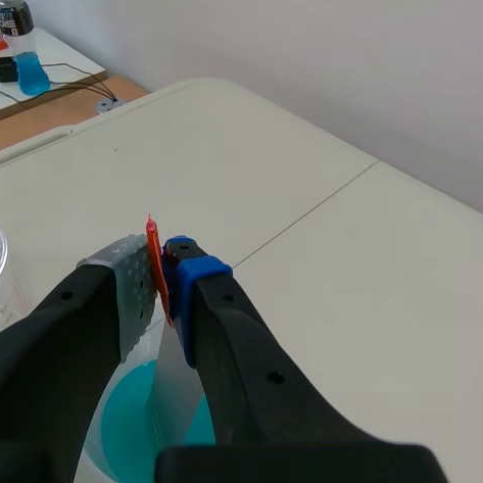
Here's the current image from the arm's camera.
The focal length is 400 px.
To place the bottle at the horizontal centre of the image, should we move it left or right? Right.
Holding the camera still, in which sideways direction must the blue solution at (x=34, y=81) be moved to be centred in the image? Right.
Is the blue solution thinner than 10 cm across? Yes.
